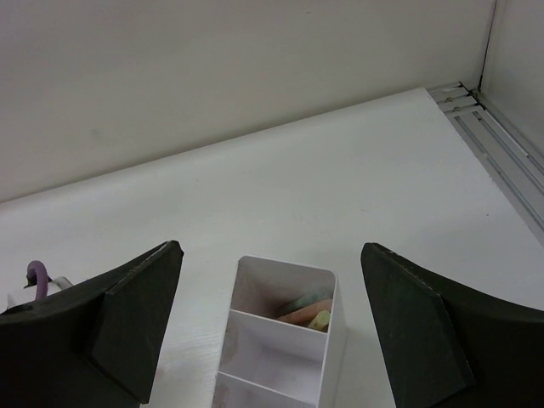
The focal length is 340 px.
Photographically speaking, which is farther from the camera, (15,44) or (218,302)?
(15,44)

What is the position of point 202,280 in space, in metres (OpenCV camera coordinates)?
(-0.093, 0.109, 0.467)

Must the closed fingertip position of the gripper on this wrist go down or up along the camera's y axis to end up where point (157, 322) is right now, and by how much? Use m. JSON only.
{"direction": "down", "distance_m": 0.023}

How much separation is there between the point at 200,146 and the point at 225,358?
0.451 m

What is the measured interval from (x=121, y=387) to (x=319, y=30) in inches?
21.24

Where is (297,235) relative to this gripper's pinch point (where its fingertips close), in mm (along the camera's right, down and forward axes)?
(39, 26, 323)

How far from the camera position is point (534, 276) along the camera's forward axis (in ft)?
1.173

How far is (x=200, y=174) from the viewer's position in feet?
2.006

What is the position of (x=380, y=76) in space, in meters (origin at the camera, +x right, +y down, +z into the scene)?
(0.196, -0.222, 0.585)

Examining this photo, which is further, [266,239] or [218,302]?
[266,239]

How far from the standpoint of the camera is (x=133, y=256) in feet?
1.736

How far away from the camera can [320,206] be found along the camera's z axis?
1.616 ft

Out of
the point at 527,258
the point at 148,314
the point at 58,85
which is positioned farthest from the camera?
the point at 58,85

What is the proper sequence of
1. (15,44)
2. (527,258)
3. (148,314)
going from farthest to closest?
(15,44) > (527,258) > (148,314)

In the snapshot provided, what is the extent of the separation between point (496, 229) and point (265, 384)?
12.89 inches

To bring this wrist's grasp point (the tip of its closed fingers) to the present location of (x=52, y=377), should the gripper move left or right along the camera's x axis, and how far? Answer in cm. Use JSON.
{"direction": "left", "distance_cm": 4.3}

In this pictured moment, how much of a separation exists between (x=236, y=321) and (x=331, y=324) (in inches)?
3.66

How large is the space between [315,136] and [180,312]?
362 millimetres

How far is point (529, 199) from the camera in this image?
0.429 metres

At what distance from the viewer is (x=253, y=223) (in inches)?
19.99

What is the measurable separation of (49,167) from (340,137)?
1.874 ft

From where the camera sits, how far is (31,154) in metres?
0.634

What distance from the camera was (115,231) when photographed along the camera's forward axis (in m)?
0.576

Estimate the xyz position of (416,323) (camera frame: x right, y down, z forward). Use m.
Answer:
(0.041, 0.034, 0.092)

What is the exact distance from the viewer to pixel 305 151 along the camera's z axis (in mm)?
576

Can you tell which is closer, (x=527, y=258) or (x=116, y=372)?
(x=116, y=372)

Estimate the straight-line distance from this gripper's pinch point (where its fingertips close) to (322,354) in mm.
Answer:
228
